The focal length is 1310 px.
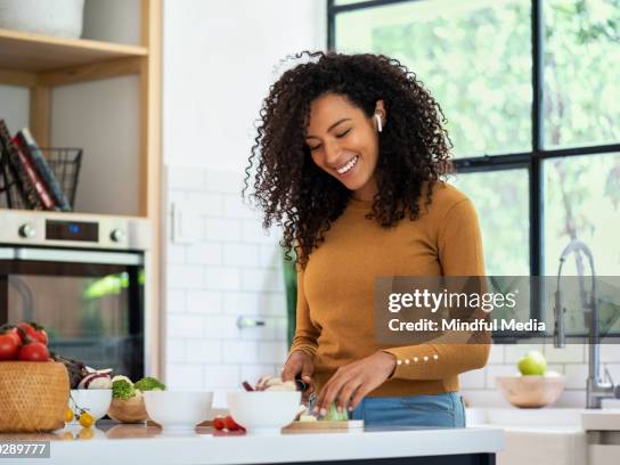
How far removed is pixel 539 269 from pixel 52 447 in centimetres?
352

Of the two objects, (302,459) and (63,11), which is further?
(63,11)

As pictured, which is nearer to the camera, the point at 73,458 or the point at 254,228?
the point at 73,458

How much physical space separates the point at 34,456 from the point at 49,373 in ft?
1.49

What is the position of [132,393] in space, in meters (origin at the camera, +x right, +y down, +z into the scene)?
(-0.34, 0.31, 2.52)

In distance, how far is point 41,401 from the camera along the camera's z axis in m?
2.10

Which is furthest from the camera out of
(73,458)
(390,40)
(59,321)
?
(390,40)

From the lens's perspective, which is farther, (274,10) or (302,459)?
(274,10)

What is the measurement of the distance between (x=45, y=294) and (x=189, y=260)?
2.07ft

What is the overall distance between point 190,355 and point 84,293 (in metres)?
0.51

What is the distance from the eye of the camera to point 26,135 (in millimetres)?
4806

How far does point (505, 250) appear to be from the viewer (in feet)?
16.8

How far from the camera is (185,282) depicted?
16.5 ft

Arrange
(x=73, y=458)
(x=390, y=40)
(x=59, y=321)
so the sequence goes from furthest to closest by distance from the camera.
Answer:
(x=390, y=40) → (x=59, y=321) → (x=73, y=458)

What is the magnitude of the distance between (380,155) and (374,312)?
0.34 metres

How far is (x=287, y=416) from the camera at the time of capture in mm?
2057

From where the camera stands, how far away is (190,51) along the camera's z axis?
513 cm

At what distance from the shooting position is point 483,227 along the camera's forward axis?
5225mm

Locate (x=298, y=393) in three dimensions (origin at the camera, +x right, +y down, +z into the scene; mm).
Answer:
(-19, 257, 2090)

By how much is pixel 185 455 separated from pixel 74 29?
3.34 metres

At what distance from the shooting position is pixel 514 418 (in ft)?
15.4

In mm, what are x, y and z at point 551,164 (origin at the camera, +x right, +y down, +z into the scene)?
(925, -260, 5030)

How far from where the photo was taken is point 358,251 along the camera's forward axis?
107 inches
